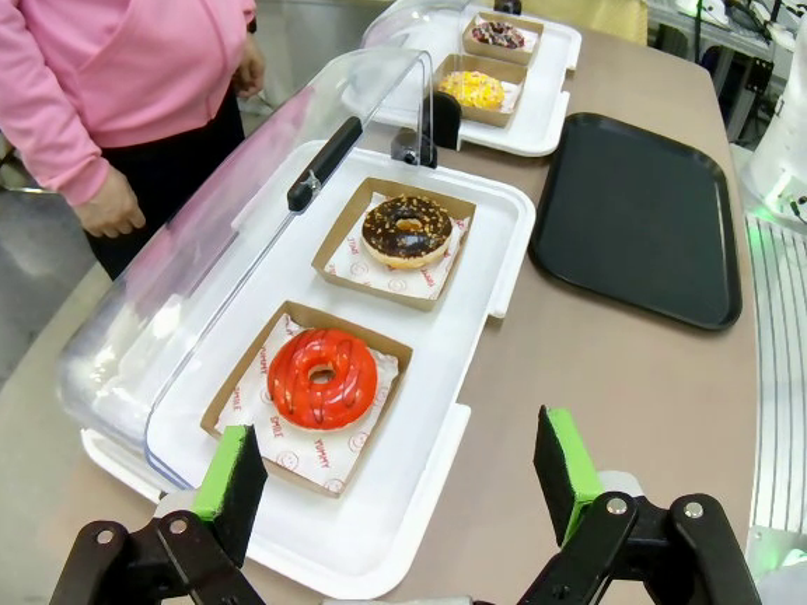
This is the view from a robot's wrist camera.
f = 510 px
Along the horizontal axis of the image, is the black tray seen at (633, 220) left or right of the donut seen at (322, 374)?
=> Right
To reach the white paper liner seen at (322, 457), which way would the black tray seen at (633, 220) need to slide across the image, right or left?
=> Left
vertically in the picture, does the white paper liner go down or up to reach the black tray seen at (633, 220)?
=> Up
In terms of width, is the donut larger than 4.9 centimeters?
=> Yep
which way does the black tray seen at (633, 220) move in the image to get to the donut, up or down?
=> Down
